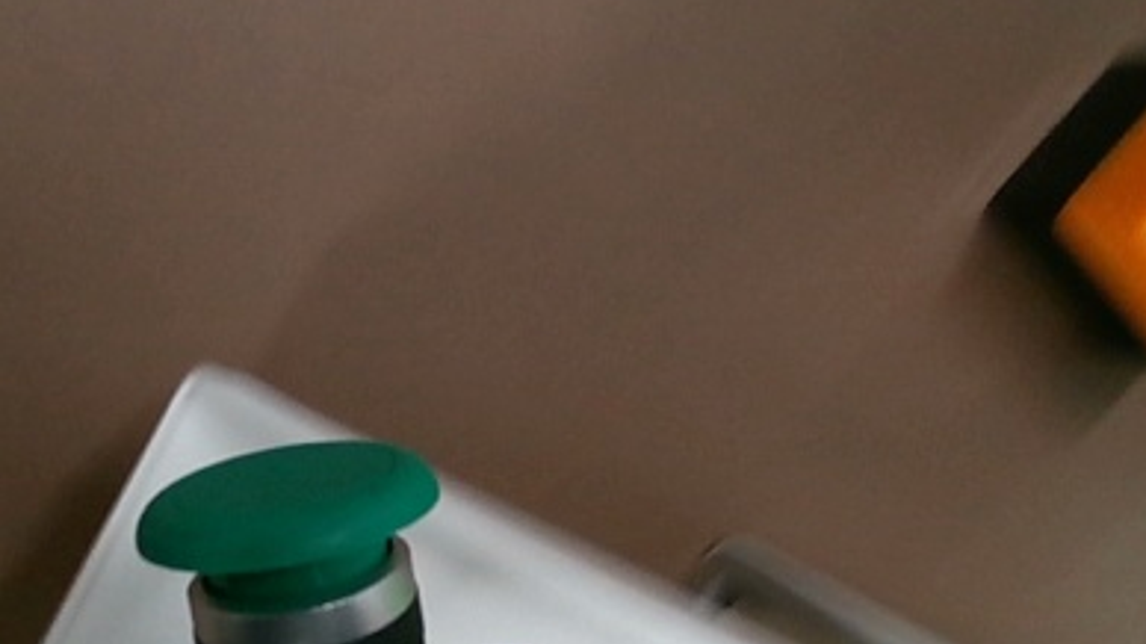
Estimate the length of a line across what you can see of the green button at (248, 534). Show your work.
Physical span ≈ 3.6 cm
Endpoints: (142, 553), (433, 504)
Apparent span = √((433 − 142)² + (553 − 504)²) = 295 px
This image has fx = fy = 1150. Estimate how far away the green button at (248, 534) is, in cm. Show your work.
Depth = focal length × physical span ÷ apparent span = 1150 × 3.6 ÷ 295 = 14.0 cm
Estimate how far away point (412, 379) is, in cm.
33.5
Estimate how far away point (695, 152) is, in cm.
34.4
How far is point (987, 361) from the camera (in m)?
0.377
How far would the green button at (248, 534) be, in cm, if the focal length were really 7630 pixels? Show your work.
Depth = focal length × physical span ÷ apparent span = 7630 × 3.6 ÷ 295 = 93.1 cm
